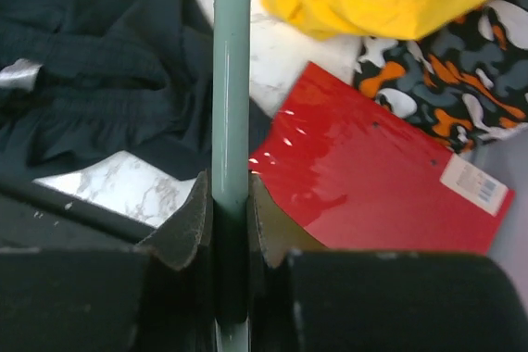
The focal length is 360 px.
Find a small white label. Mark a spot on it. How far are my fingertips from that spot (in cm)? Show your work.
Where the fingertips would meet: pixel (232, 181), depth ≈ 14.9 cm
Small white label: pixel (466, 180), depth ≈ 44.5 cm
Forward = object depth - fingertip depth = 44.5 - 14.9 = 29.6 cm
Right of the fingertips ≈ 28.6 cm
Down from the fingertips ≈ 4.1 cm
Distance = sqrt(forward^2 + right^2 + down^2) = sqrt(29.6^2 + 28.6^2 + 4.1^2) = 41.4 cm
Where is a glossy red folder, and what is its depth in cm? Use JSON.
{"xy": [359, 176], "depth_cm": 43.6}
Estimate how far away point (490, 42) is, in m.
0.304
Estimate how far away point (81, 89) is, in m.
0.417
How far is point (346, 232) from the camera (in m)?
0.429
